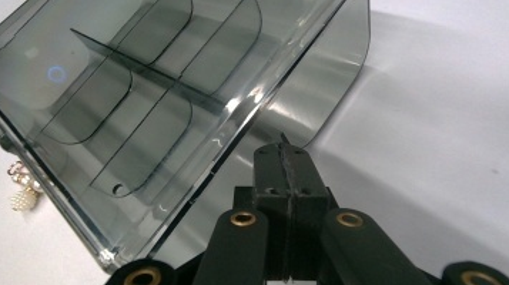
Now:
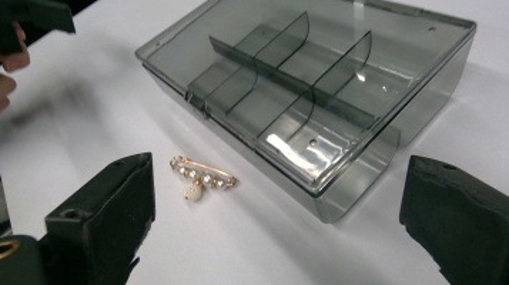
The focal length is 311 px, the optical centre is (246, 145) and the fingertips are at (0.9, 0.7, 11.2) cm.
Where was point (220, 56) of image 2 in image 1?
[91, 49]
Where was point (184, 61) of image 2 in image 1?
[39, 70]
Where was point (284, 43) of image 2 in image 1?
[166, 21]
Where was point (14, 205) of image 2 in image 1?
out of view
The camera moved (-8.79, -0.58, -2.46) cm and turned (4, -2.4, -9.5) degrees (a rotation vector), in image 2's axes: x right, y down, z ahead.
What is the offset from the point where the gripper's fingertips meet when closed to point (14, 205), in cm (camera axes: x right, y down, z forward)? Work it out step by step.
Same point in image 1: out of view, so can't triangulate
Estimated depth ~ 26.7 cm
Right of the camera ~ -20.1 cm
Down from the camera ~ 5.3 cm
From the fingertips = (right, down, depth) - fingertips = (-20.1, 5.3, 26.7) - (0.9, 0.7, 11.2) = (-21.0, 4.6, 15.5) cm
If I closed now, would that point be between the fingertips? no
